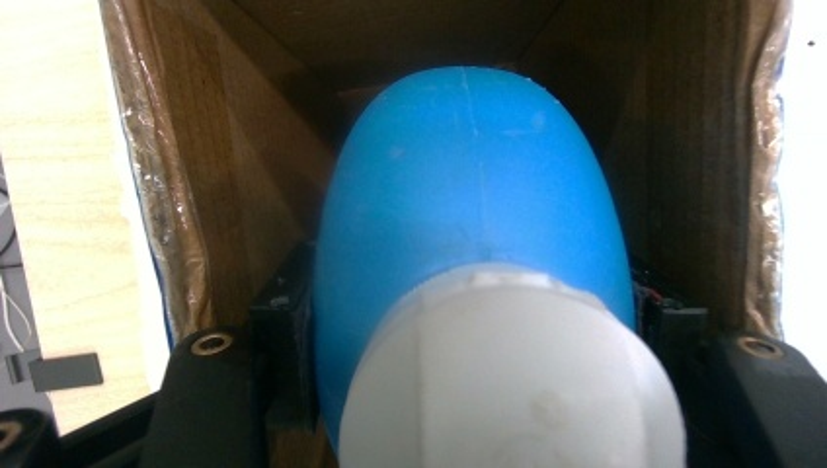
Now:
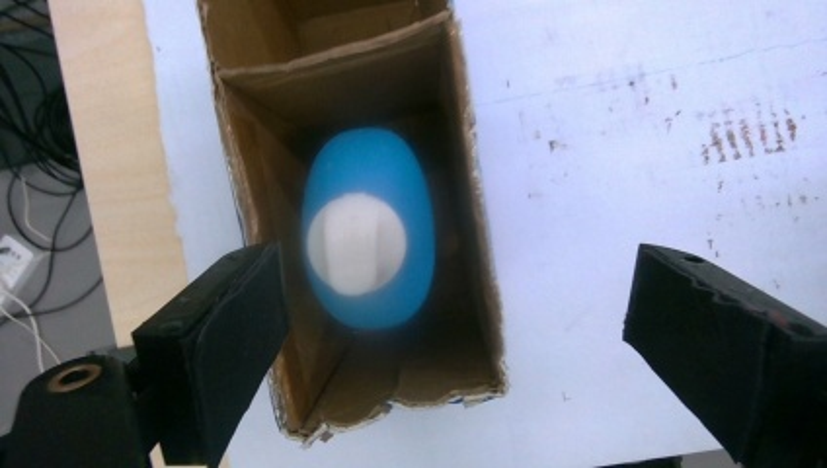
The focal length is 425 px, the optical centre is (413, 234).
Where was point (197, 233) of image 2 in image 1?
hidden
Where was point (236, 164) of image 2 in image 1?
[150, 128]
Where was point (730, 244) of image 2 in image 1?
out of view
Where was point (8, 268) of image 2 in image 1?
out of view
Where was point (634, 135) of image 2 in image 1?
[804, 124]
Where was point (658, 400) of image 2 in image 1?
out of view
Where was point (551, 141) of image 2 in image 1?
hidden
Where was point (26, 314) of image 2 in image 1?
out of view
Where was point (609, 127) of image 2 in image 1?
hidden
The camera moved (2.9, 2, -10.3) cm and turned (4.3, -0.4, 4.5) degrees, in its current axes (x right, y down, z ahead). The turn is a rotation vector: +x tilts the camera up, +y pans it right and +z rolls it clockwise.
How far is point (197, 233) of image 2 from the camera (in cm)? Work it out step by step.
In image 1: hidden, so can't triangulate
Depth: about 34.4 cm
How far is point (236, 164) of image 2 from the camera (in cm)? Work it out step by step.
In image 1: (150, 128)
Lens distortion: small
With the camera's turn undone = (150, 128) rotated by (-4.3, 0.4, -4.5) degrees = (152, 182)
Shift in x = 152 - 236 = -84 px
Pixels from centre = 152 - 413 = -261 px
Depth = (focal length * move right - pixels from centre * move ahead) / shift = (425 * 2.9 - (-261) * (-10.3)) / (-84) = (1232.5 - 2688.3) / (-84) = -1455.8 / (-84) = 17.3 cm
